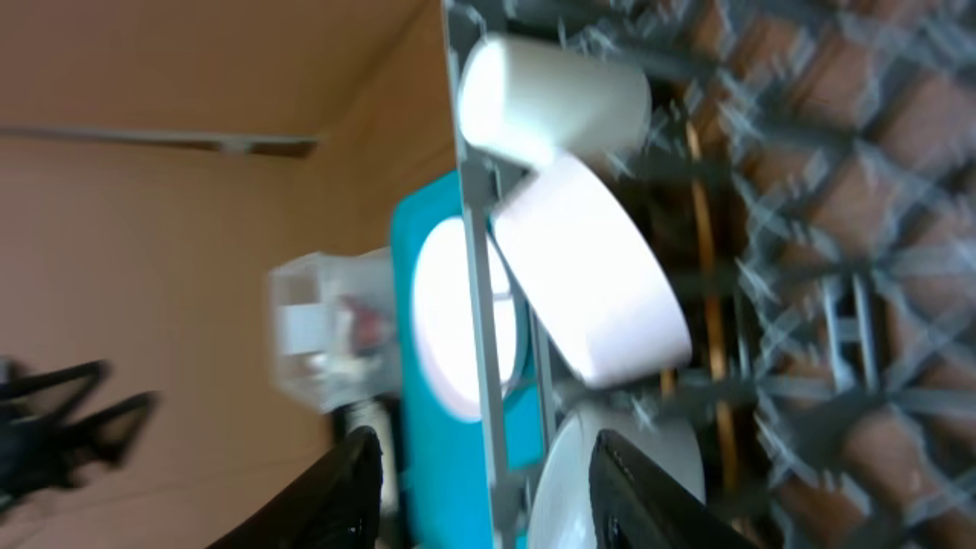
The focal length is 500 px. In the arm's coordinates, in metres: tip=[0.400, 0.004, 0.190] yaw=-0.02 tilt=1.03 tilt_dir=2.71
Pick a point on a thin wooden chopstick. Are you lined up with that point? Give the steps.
Thin wooden chopstick: at (709, 305)
Where the gripper would land if lowered vertically: (877, 340)
Offset right in the picture: about -0.069 m
Offset up in the picture: about 0.007 m
Picture right, in the arm's axes = (cos(yaw), sin(yaw)) = (cos(-0.02), sin(-0.02)) = (1.000, -0.020)
Picture up, in the arm's axes = (-sin(yaw), cos(yaw)) = (0.020, 1.000)
Move = offset right * picture right + offset up * picture up = -0.069 * (1.000, -0.020) + 0.007 * (0.020, 1.000) = (-0.069, 0.008) m
Target = tip + move = (0.400, 0.004) + (-0.069, 0.008) = (0.331, 0.012) m
Distance to move = sqrt((-0.069)^2 + 0.008^2) = 0.069 m
Lined up (within 0.02 m)? 0.069 >= 0.02, so no
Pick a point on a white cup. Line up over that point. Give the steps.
White cup: at (551, 99)
Where the gripper would land if lowered vertically: (877, 340)
Offset right in the picture: about -0.116 m
Offset up in the picture: about 0.109 m
Picture right, in the arm's axes = (cos(yaw), sin(yaw)) = (cos(-0.02), sin(-0.02)) = (1.000, -0.020)
Picture up, in the arm's axes = (-sin(yaw), cos(yaw)) = (0.020, 1.000)
Move = offset right * picture right + offset up * picture up = -0.116 * (1.000, -0.020) + 0.109 * (0.020, 1.000) = (-0.114, 0.111) m
Target = tip + move = (0.400, 0.004) + (-0.114, 0.111) = (0.286, 0.115) m
Distance to move = sqrt((-0.114)^2 + 0.111^2) = 0.159 m
Already lined up (within 0.02 m)? 0.159 >= 0.02, so no
